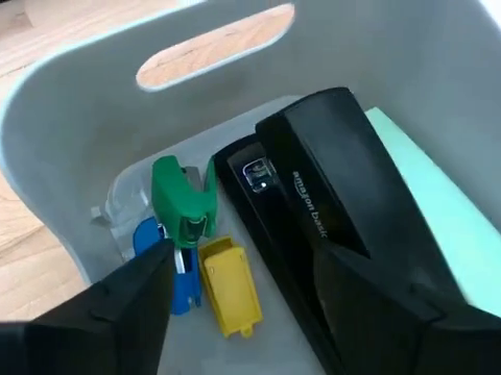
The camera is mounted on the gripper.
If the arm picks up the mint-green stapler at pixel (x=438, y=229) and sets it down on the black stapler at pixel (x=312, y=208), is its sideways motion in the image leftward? yes
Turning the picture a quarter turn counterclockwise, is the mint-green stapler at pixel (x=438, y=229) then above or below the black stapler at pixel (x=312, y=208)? above
